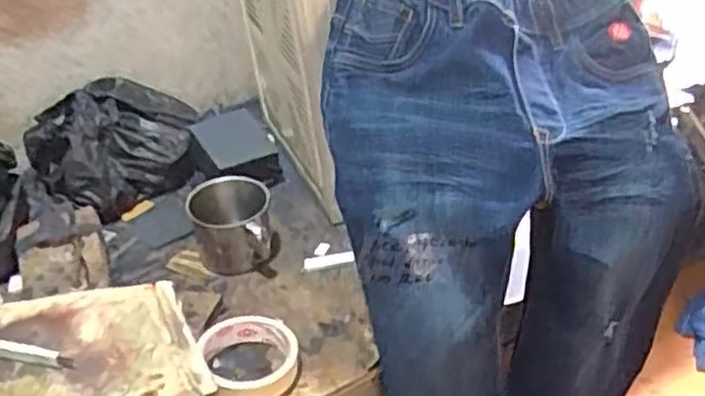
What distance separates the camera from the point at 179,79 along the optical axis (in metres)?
1.165

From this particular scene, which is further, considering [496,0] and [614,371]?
[614,371]

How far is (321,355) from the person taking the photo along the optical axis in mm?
734

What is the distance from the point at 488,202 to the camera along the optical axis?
619 mm

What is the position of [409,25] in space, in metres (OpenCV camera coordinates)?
(0.052, -0.157, 0.687)

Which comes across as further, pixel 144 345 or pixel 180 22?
pixel 180 22

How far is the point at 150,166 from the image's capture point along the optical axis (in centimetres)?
93.8

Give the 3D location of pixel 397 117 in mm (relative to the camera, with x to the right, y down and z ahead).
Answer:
(40, -70, 664)

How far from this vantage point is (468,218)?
24.65 inches

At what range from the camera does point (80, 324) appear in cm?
71.4

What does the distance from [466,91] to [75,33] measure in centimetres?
63.3

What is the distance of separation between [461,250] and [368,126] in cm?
13.5

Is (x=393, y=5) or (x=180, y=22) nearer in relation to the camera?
(x=393, y=5)

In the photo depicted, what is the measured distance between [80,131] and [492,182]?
1.667ft

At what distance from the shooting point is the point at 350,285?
2.676 ft

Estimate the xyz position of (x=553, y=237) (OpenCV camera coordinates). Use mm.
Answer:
(174, 34, 646)

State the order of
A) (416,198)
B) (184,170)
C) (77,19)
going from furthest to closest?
(77,19) → (184,170) → (416,198)

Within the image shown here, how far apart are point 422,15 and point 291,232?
12.44 inches

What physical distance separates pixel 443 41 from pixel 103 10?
0.575 m

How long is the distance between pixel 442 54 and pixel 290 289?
0.303 meters

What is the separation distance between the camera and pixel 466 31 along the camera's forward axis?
0.680 meters

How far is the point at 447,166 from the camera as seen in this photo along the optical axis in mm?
631

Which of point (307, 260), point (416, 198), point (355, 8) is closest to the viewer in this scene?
point (416, 198)
